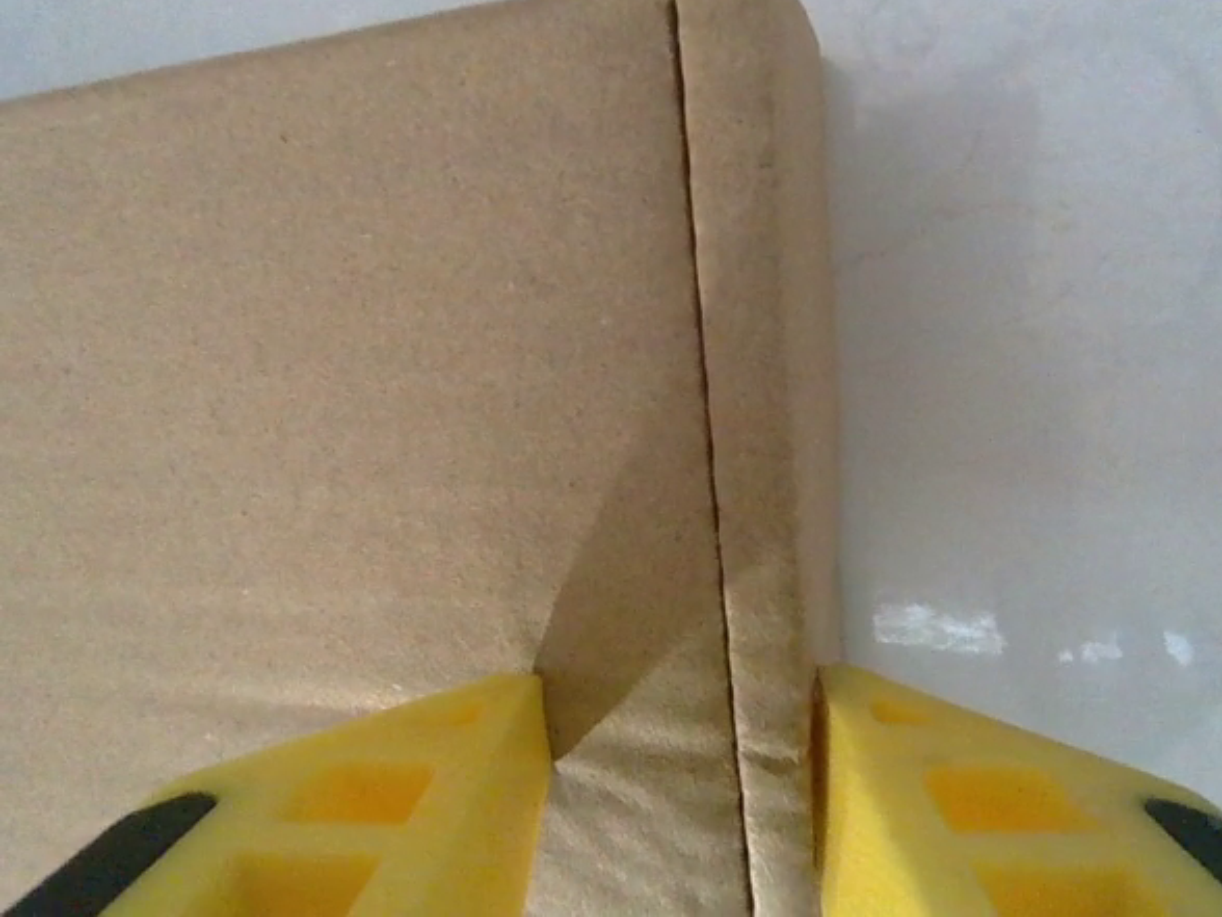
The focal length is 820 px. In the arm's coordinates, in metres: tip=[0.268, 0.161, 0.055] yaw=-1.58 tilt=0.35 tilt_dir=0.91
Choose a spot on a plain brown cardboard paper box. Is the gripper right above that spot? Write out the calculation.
Plain brown cardboard paper box: pixel (418, 371)
Going straight down, the gripper lands at: (672, 710)
Gap right in the image ≈ -0.032 m
Gap up in the image ≈ 0.038 m
Image right, in the arm's axes = (cos(yaw), sin(yaw)) = (cos(-1.58), sin(-1.58)) = (-0.009, -1.000)
Image up, in the arm's axes = (-sin(yaw), cos(yaw)) = (1.000, -0.009)
Move = gap right · image right + gap up · image up = -0.032 · (-0.009, -1.000) + 0.038 · (1.000, -0.009) = (0.038, 0.032) m
Goal = tip + move = (0.268, 0.161) + (0.038, 0.032) = (0.306, 0.193) m
Length of the move = √(0.038² + 0.032²) = 0.050 m
Lined up (within 0.02 m)? 0.050 ≥ 0.02, so no
